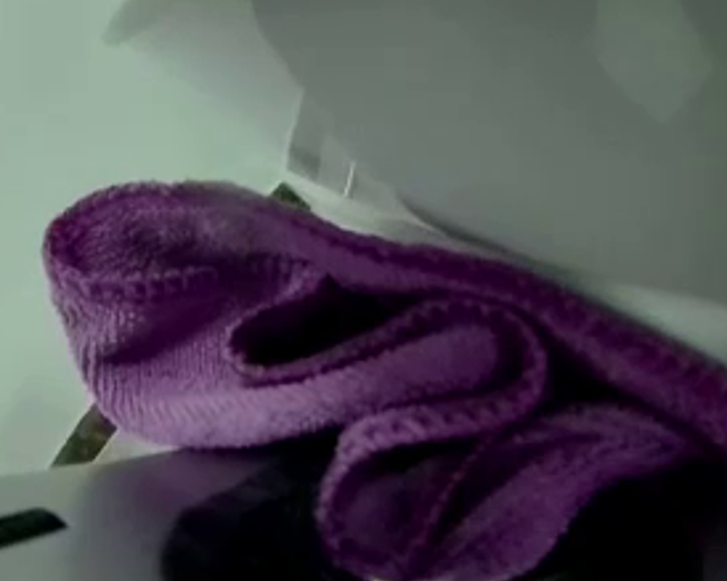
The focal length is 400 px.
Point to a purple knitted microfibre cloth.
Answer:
(372, 354)

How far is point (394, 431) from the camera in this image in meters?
0.08

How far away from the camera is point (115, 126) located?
0.66 metres

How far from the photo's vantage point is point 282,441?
3.54 inches

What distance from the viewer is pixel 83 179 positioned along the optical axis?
675 mm

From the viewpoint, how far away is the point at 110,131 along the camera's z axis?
0.66m
